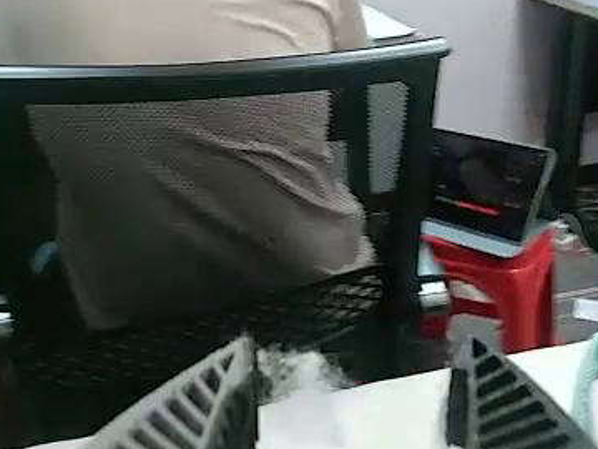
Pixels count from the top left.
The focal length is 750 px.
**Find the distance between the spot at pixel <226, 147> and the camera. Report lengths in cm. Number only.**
62.8

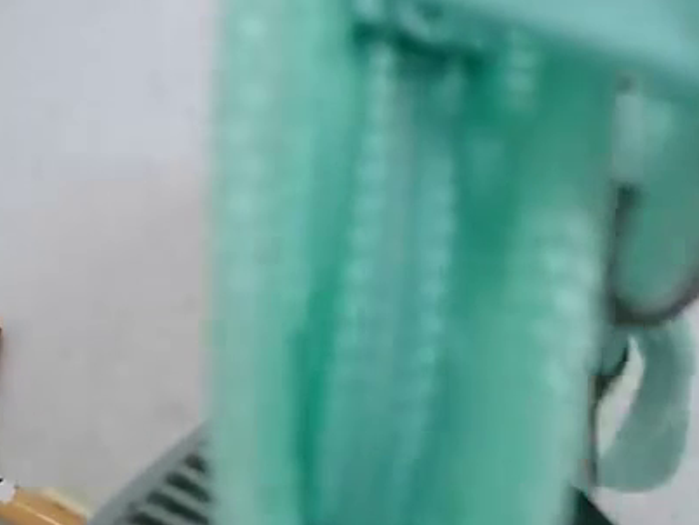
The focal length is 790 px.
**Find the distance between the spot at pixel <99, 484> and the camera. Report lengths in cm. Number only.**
23.3

